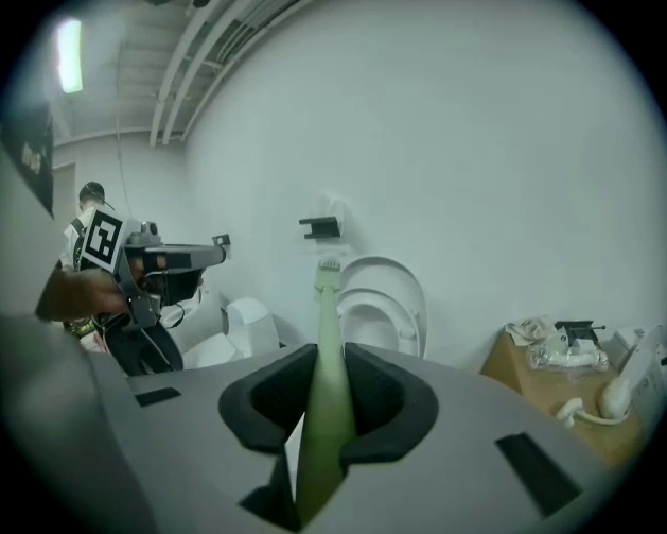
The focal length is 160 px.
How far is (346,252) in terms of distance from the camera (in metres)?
0.807

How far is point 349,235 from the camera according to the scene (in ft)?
2.521

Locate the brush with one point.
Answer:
(323,346)

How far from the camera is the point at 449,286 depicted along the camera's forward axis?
605mm

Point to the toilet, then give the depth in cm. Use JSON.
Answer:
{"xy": [386, 306], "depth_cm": 54.2}

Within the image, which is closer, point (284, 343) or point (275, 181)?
point (275, 181)

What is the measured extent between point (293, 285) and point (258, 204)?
611 millimetres

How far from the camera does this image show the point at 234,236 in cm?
127.1

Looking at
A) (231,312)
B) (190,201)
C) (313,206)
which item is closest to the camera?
(313,206)

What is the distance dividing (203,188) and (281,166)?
1310 mm

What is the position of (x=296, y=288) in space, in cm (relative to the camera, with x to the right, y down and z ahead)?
(-25.2, 14.4, 106.6)

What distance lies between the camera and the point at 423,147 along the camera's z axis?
1.585ft

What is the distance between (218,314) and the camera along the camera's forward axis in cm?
169.1

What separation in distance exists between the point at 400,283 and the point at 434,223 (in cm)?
29.2

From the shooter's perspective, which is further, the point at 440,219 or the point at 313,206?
the point at 313,206

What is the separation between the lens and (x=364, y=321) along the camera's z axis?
2.157 feet

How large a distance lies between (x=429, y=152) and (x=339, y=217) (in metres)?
0.480

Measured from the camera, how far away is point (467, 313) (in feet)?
1.940

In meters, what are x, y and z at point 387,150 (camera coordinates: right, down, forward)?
(0.223, -0.482, 0.556)
